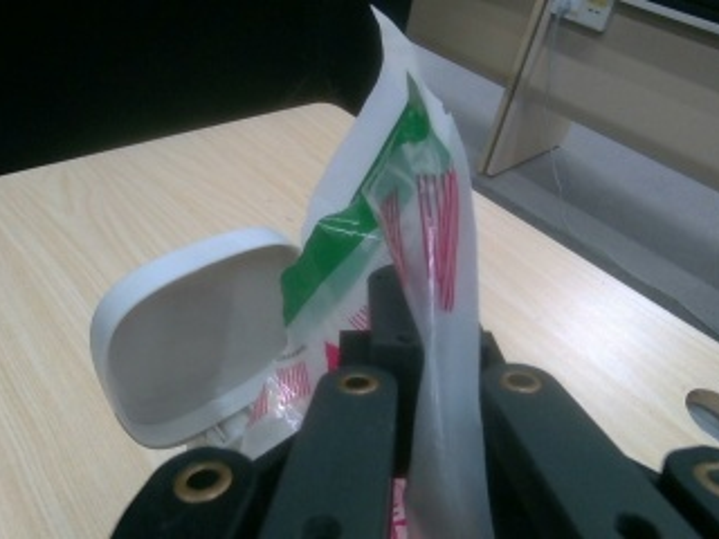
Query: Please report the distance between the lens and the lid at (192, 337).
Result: Approximately 6.2 in
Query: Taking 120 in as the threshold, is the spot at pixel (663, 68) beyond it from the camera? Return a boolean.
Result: False
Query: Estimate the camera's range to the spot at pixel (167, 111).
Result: Approximately 31.5 in
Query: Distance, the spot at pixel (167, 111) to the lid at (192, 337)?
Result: Approximately 29.5 in
